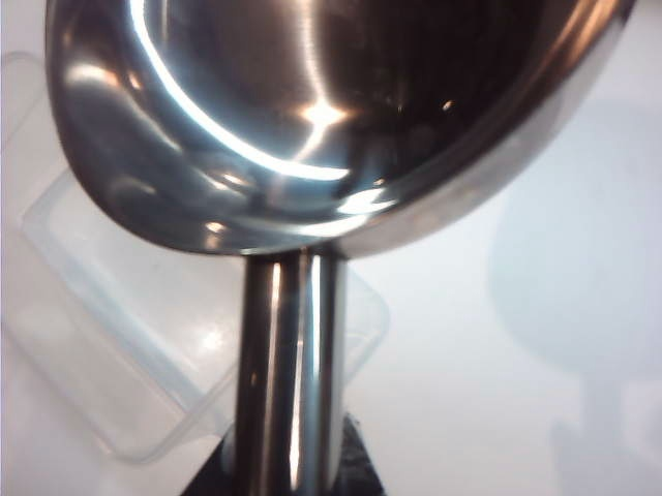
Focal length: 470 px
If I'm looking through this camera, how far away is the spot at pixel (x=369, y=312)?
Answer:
Looking through the camera, the spot at pixel (x=369, y=312) is about 34.5cm away.
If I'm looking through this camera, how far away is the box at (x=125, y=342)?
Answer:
Looking through the camera, the box at (x=125, y=342) is about 37.2cm away.
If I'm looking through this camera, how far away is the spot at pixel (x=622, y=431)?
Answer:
Looking through the camera, the spot at pixel (x=622, y=431) is about 30.1cm away.
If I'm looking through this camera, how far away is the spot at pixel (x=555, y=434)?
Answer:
Looking through the camera, the spot at pixel (x=555, y=434) is about 30.7cm away.
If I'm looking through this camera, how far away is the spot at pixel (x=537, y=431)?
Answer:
Looking through the camera, the spot at pixel (x=537, y=431) is about 30.9cm away.
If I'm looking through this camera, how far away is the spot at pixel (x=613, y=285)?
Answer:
Looking through the camera, the spot at pixel (x=613, y=285) is about 32.1cm away.
